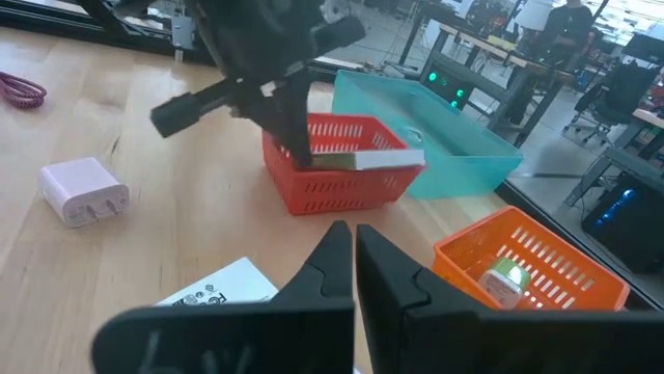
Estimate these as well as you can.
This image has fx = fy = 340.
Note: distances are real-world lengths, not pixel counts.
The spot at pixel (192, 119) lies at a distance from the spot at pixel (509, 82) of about 334 cm.
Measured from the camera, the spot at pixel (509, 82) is 298 cm away.
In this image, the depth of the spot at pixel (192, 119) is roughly 24 cm.
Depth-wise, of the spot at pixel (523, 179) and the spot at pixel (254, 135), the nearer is the spot at pixel (254, 135).
